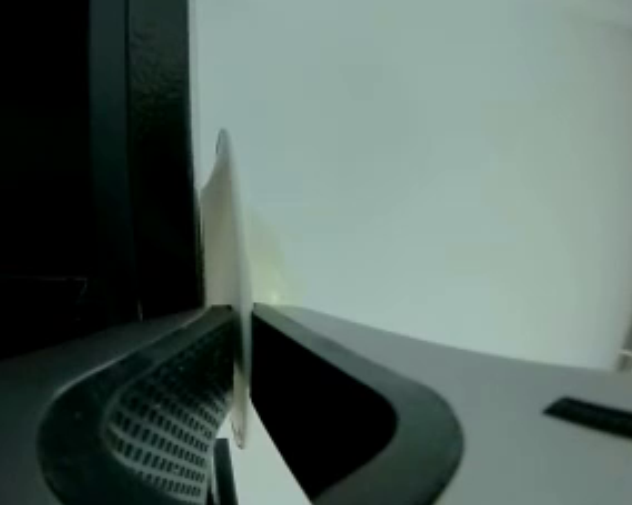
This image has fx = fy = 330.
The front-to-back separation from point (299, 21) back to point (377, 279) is 241 mm.
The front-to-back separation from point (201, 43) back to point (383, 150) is 176 mm.
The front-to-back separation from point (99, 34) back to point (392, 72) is 486 mm.
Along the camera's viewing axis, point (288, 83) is 502 mm out.
